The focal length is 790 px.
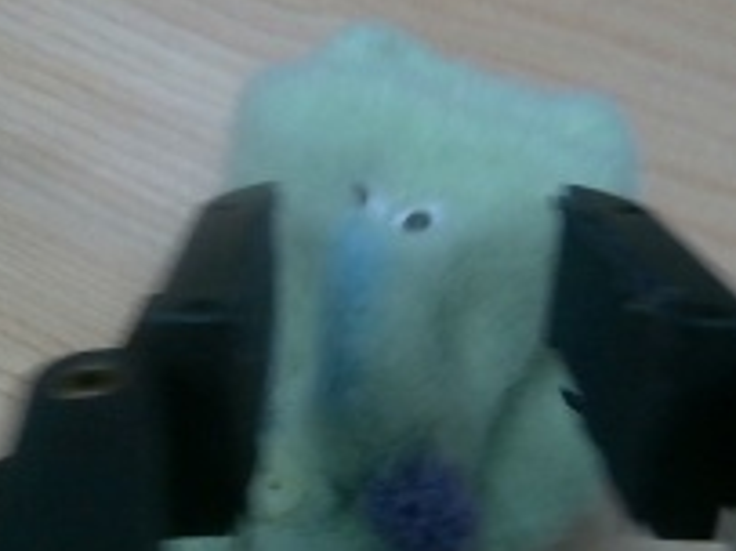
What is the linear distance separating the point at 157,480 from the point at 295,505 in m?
0.038

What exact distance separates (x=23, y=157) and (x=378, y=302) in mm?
127

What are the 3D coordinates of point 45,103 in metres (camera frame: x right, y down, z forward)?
(-0.082, -0.044, 0.194)

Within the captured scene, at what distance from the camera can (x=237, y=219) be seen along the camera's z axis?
90 millimetres

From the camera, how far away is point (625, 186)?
0.112 m

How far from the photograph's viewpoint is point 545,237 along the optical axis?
4.03 inches

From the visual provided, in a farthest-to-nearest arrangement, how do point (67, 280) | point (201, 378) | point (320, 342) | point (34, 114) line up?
point (34, 114) > point (67, 280) > point (320, 342) > point (201, 378)

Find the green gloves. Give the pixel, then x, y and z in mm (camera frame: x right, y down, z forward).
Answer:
(426, 328), at (7, 6, 97)

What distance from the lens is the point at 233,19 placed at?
0.677ft

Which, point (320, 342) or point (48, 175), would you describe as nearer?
point (320, 342)

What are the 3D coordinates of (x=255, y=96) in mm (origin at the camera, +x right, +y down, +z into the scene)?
(-17, -28, 119)

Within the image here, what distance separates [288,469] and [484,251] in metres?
0.036

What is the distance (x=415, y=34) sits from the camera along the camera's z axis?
0.203 metres

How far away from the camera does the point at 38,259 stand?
6.82 inches

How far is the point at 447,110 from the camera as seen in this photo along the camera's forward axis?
0.376 ft

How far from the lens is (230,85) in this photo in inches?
7.71

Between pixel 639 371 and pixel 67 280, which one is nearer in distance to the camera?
pixel 639 371
